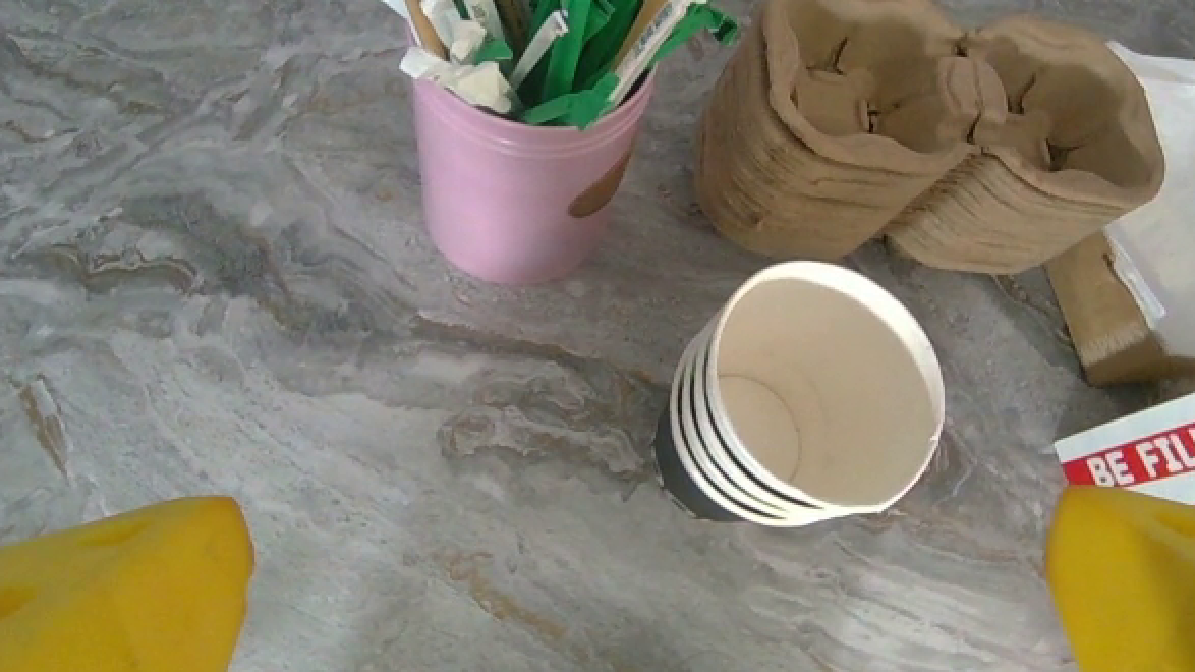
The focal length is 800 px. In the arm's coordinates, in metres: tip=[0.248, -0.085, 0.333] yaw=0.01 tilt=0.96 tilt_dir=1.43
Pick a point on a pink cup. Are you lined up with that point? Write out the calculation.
Pink cup: pixel (516, 194)
Where the gripper would land, going straight down: (506, 634)
Gap right in the image: about -0.014 m
Gap up in the image: about 0.171 m
Image right, in the arm's axes = (cos(yaw), sin(yaw)) = (cos(0.01), sin(0.01)) = (1.000, 0.010)
Image up, in the arm's axes = (-sin(yaw), cos(yaw)) = (-0.010, 1.000)
Move = gap right * image right + gap up * image up = -0.014 * (1.000, 0.010) + 0.171 * (-0.010, 1.000) = (-0.016, 0.171) m
Target = tip + move = (0.248, -0.085) + (-0.016, 0.171) = (0.232, 0.086) m
Distance to move = sqrt((-0.016)^2 + 0.171^2) = 0.172 m
Lined up (within 0.02 m)? 0.172 >= 0.02, so no
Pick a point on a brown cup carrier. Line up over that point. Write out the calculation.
Brown cup carrier: pixel (992, 145)
Where the gripper would land, going straight down: (506, 634)
Gap right in the image: about 0.201 m
Gap up in the image: about 0.202 m
Image right, in the arm's axes = (cos(yaw), sin(yaw)) = (cos(0.01), sin(0.01)) = (1.000, 0.010)
Image up, in the arm's axes = (-sin(yaw), cos(yaw)) = (-0.010, 1.000)
Move = gap right * image right + gap up * image up = 0.201 * (1.000, 0.010) + 0.202 * (-0.010, 1.000) = (0.199, 0.204) m
Target = tip + move = (0.248, -0.085) + (0.199, 0.204) = (0.447, 0.119) m
Distance to move = sqrt(0.199^2 + 0.204^2) = 0.285 m
Lined up already (within 0.02 m)? 0.285 >= 0.02, so no
